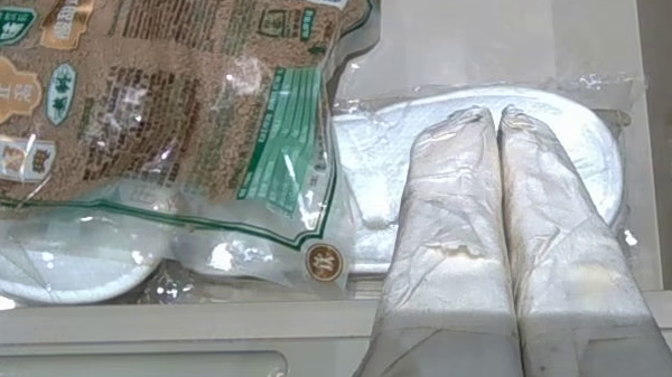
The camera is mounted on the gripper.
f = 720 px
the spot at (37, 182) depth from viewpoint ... 0.45m.
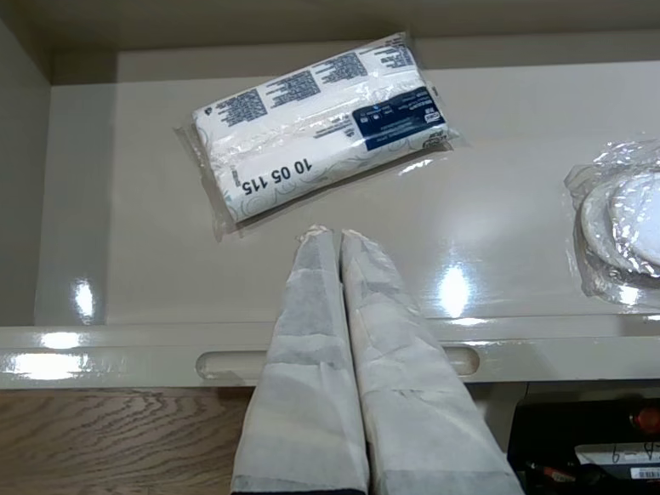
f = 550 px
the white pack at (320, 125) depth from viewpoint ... 0.44m.
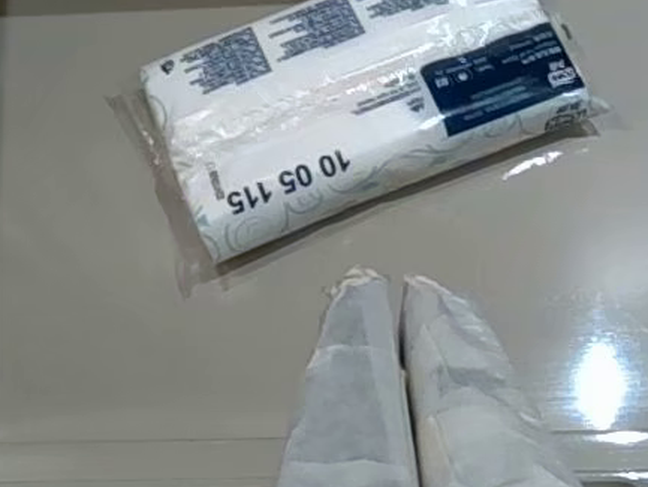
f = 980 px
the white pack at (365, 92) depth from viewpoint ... 0.45m.
